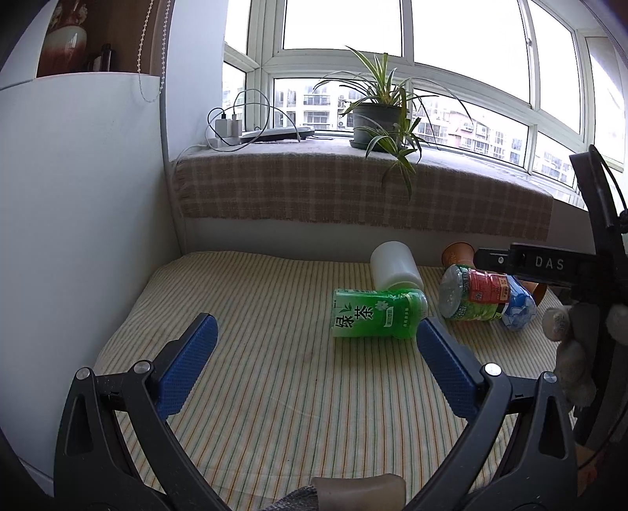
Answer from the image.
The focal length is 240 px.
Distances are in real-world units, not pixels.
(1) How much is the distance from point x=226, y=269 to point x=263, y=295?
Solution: Approx. 0.104 m
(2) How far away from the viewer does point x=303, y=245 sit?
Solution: Approx. 0.493 m
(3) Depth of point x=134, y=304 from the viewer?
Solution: Approx. 0.350 m
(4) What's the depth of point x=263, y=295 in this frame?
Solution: Approx. 0.362 m
